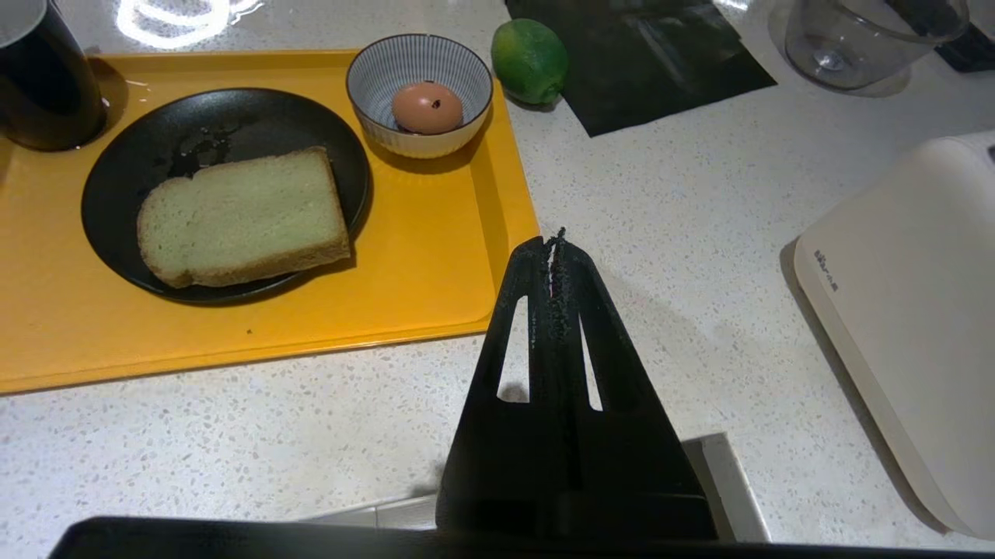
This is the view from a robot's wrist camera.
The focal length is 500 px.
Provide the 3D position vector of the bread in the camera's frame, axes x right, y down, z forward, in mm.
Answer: [-183, -37, 349]
